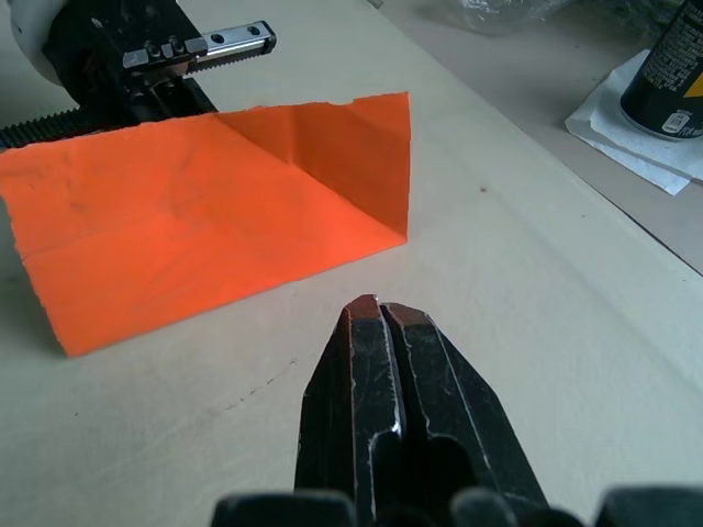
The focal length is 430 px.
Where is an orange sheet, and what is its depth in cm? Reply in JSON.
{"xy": [147, 225], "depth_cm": 15.6}
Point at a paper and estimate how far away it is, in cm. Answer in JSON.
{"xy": [667, 164], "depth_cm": 26.0}
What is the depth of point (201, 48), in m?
0.168
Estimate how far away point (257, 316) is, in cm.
17.3
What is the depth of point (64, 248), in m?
0.143
